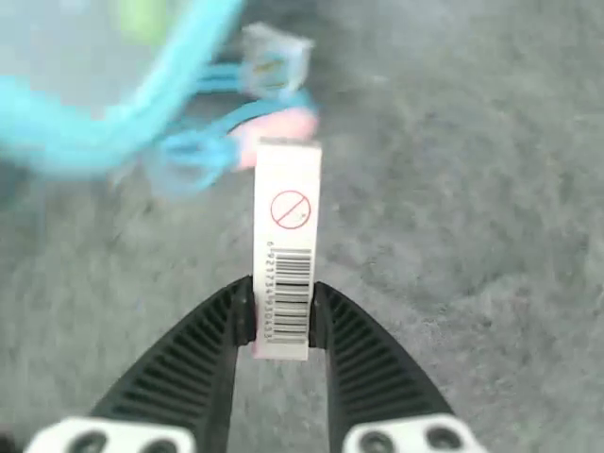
the eraser span across = 1.8 cm
distance camera to the eraser = 11.9 cm
the eraser major axis length = 6.5 cm
